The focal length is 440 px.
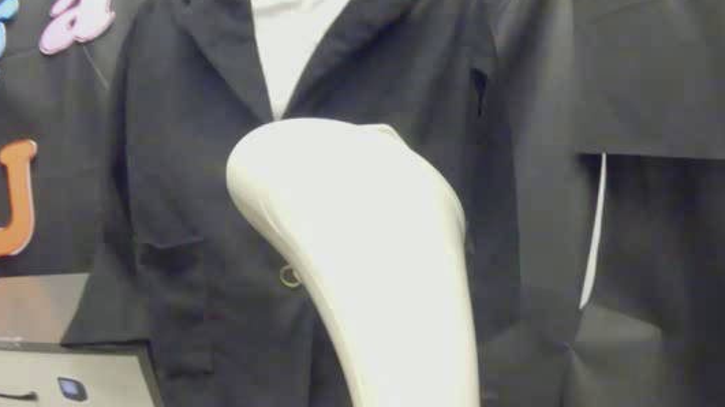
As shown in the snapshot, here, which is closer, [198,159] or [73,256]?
[198,159]

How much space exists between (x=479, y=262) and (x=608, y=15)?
0.722m

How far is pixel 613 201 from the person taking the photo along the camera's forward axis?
887 millimetres

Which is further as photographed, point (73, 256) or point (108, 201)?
point (73, 256)

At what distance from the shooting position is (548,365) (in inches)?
35.05

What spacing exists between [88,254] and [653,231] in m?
1.224

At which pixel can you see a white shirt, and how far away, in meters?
(292,27), 0.448 meters

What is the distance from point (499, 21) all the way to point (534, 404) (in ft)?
3.572

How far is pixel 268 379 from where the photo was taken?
40.4cm

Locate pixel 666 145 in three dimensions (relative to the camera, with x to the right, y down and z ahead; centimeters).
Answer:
(50.7, -14.5, 62.2)

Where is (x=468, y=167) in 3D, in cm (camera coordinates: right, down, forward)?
(11.0, -4.6, 45.3)

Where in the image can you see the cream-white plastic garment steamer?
[381,342]

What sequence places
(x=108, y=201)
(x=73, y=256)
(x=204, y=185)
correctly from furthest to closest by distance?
(x=73, y=256) → (x=108, y=201) → (x=204, y=185)

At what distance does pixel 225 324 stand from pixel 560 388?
33.62 inches

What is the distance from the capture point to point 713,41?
49.2cm

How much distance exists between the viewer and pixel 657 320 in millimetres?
718

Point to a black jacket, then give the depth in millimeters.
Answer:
[204, 246], 413 millimeters

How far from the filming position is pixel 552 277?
927mm

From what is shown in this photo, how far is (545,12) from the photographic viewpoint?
0.960m

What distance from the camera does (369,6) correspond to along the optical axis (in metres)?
0.435
